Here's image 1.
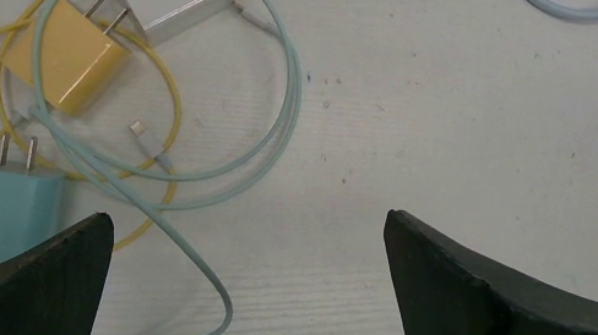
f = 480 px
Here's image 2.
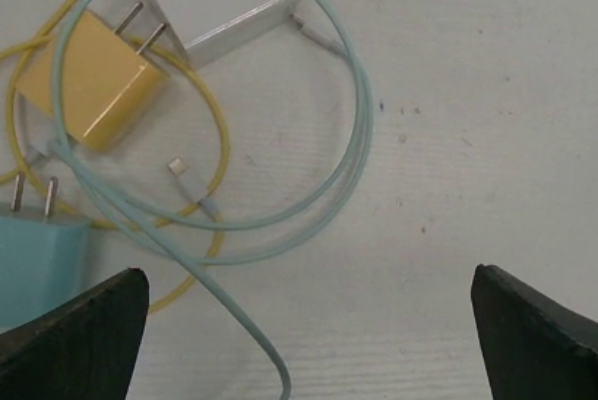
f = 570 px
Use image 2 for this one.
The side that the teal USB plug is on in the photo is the left.
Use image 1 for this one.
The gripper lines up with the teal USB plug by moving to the left.
